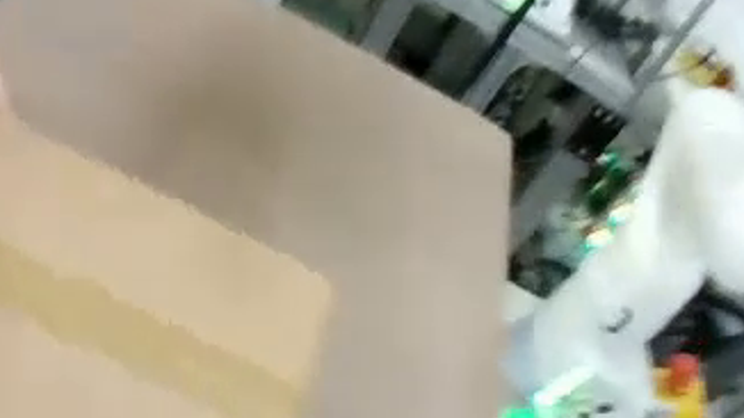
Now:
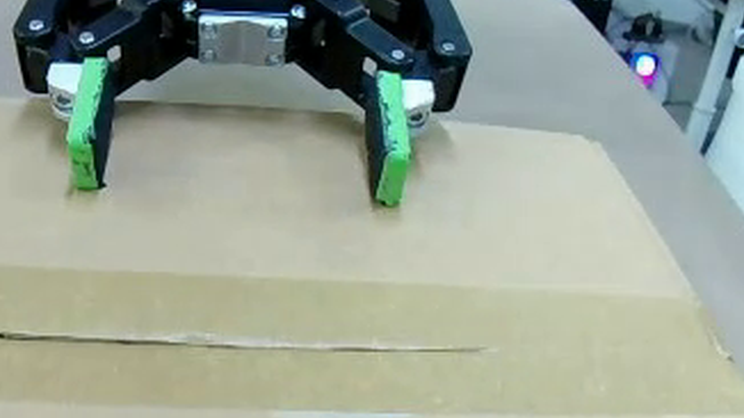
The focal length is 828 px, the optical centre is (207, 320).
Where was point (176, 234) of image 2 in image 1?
[81, 259]
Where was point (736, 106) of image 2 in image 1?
[573, 280]
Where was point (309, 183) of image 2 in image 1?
[156, 255]
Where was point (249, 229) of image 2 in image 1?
[114, 270]
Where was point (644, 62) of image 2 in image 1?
hidden
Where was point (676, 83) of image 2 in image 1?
hidden
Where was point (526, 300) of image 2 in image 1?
[213, 353]
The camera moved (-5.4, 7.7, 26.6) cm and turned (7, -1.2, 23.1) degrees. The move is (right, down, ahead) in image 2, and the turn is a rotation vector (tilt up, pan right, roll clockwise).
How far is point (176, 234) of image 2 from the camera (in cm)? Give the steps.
In image 1: (81, 259)
Lens distortion: small
Without the rotation = (81, 259) rotated by (-7, 1.2, -23.1) degrees = (104, 408)
Disparity in y = 408 − 234 = 174 px
Pixels from centre = 408 − 320 = 88 px
Depth = (focal length × move down − pixels from centre × move ahead) ÷ disparity = (828 × 7.7 − 88 × 26.6) ÷ 174 = (6375.6 − 2340.8) ÷ 174 = 4034.8 ÷ 174 = 23.2 cm
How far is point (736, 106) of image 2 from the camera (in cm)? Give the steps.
In image 1: (573, 280)
Lens distortion: too large to triangulate
Depth by eye ≈ 58.1 cm
